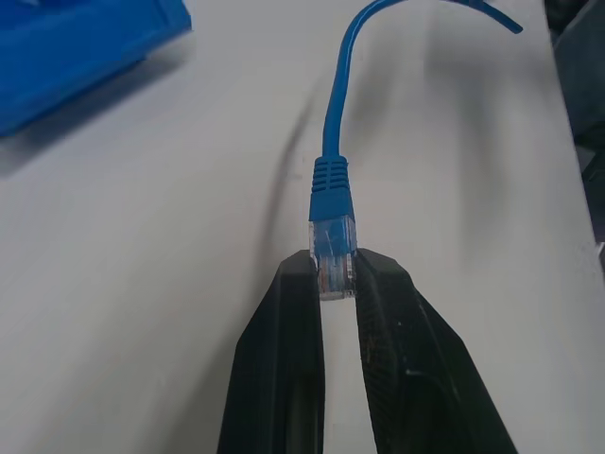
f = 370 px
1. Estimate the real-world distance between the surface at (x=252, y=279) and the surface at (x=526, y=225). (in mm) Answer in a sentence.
In the real scene, the surface at (x=252, y=279) and the surface at (x=526, y=225) are separated by 140 millimeters, point to point.
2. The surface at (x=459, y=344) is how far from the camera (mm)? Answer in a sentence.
The camera sees the surface at (x=459, y=344) at a depth of 65 millimeters.
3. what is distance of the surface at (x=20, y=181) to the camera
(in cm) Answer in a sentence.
The distance from the camera to the surface at (x=20, y=181) is 15.3 centimeters.
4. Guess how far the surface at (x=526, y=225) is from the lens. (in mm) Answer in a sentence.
The surface at (x=526, y=225) lies at roughly 186 millimeters from the camera.
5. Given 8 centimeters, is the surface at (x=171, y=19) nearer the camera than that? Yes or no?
No.
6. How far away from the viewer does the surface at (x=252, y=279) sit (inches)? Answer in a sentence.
From the lens, the surface at (x=252, y=279) is about 5.7 inches away.
